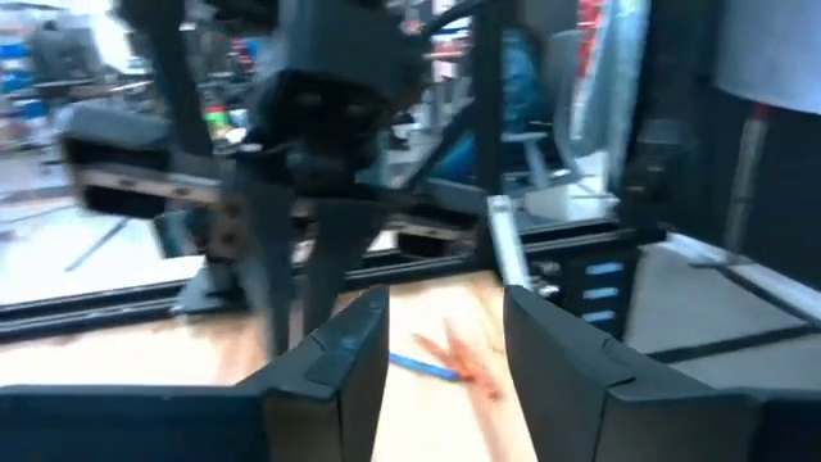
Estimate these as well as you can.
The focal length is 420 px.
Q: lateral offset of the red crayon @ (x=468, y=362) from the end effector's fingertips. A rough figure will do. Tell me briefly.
Best guess: 2in right.
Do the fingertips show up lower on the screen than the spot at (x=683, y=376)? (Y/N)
N.
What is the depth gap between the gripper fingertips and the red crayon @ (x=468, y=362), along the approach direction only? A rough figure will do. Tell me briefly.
Still 10in.
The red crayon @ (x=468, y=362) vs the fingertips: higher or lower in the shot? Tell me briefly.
The red crayon @ (x=468, y=362) is lower in the shot.
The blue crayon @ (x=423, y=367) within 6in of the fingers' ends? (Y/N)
N
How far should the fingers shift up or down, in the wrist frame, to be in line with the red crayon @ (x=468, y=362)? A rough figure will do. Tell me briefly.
Looks like 9in down.
